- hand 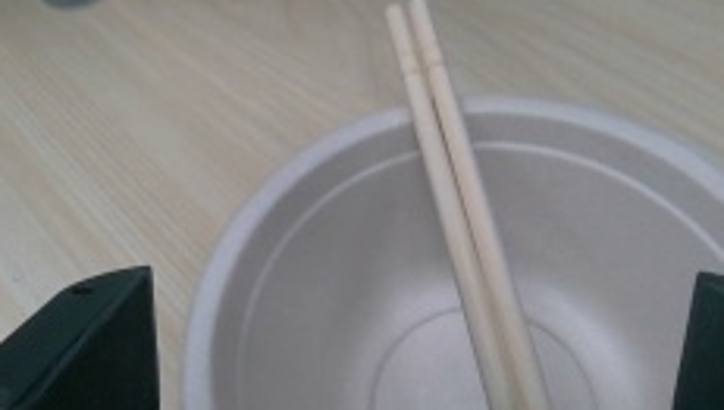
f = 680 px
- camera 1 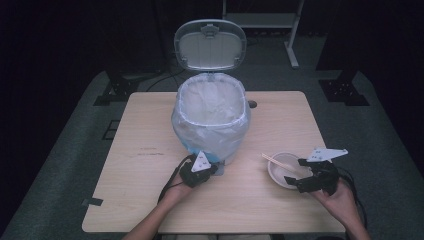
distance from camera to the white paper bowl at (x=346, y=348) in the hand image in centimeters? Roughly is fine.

Around 17 centimetres

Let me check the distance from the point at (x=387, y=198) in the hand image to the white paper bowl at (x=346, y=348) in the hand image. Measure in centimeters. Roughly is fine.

Around 4 centimetres

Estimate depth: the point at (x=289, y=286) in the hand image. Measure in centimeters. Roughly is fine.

Around 16 centimetres

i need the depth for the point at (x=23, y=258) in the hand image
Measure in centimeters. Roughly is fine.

Around 20 centimetres

